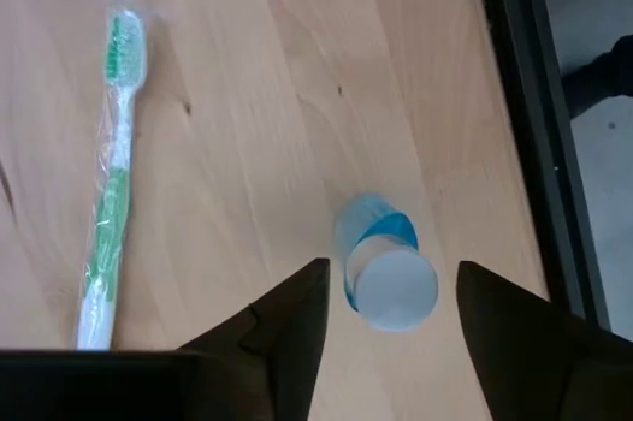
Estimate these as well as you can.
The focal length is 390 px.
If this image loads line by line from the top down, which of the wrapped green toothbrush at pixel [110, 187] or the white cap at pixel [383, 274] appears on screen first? The wrapped green toothbrush
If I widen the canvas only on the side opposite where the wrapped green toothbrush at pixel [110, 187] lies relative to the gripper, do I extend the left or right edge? Right
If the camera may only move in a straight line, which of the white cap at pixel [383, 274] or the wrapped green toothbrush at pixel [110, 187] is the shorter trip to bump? The white cap
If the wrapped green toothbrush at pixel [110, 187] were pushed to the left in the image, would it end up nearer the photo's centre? No
